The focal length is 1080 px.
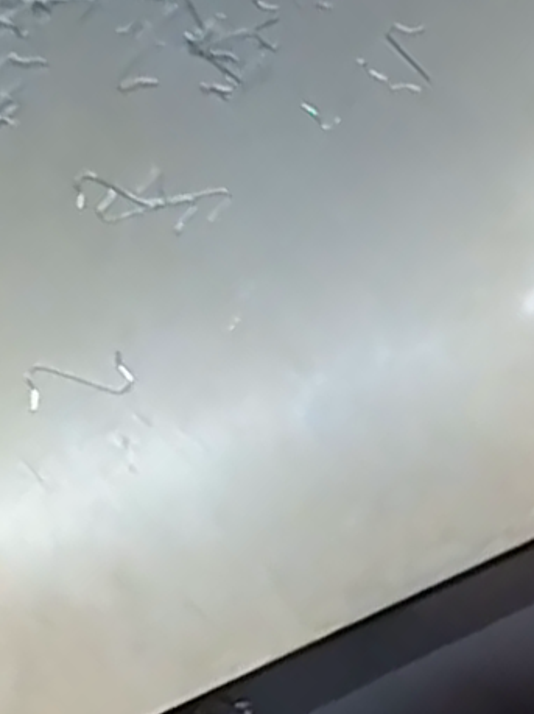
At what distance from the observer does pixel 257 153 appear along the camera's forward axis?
0.41 m

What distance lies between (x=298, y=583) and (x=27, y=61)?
0.796 ft

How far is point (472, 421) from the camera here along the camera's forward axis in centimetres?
34.9

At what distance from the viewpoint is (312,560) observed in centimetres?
33.1

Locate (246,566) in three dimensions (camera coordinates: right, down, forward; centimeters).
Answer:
(-0.6, 6.4, 33.2)

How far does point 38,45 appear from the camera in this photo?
0.44m

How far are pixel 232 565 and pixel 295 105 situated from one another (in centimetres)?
18.4

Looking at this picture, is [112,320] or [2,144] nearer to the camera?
[112,320]

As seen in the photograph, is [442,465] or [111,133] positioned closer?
[442,465]

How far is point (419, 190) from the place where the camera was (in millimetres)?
397

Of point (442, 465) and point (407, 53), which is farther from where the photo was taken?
point (407, 53)

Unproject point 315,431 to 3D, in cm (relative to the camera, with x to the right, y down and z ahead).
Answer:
(1.6, 2.4, 35.2)

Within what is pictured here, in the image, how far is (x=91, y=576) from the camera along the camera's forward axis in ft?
1.09

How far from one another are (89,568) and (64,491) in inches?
1.08

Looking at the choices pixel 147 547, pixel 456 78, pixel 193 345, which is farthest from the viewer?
pixel 456 78

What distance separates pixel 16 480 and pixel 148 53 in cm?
18.6

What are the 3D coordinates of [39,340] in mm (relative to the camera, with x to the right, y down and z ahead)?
(-79, -6, 376)

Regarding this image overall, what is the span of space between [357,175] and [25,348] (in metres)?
0.14

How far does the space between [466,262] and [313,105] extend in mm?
91

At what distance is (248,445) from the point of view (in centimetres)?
35.1

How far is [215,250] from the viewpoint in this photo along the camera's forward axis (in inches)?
15.36

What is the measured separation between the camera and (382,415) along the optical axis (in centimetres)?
35.2

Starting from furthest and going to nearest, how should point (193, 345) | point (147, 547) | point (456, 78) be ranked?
point (456, 78) → point (193, 345) → point (147, 547)
